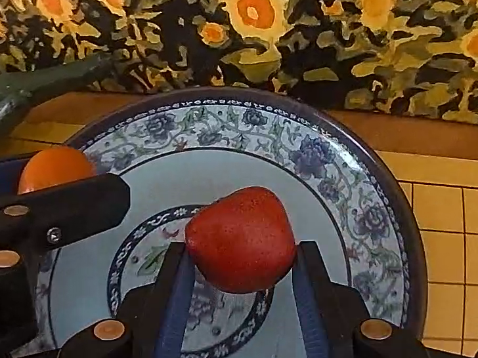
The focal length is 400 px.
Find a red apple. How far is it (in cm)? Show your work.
Pixel: (238, 240)
Opposite edges: (198, 267), (288, 220)
Span in the image = √((288 − 198)² + (267 − 220)²) = 102 px
Actual span ≈ 2.8 cm
Distance = focal length × actual span ÷ span in the image = 400 × 2.8 ÷ 102 = 11.0 cm
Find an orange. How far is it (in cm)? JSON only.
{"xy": [56, 166], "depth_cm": 13.0}
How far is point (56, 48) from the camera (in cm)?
21.5
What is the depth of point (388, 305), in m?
0.12
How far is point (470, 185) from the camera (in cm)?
16.0
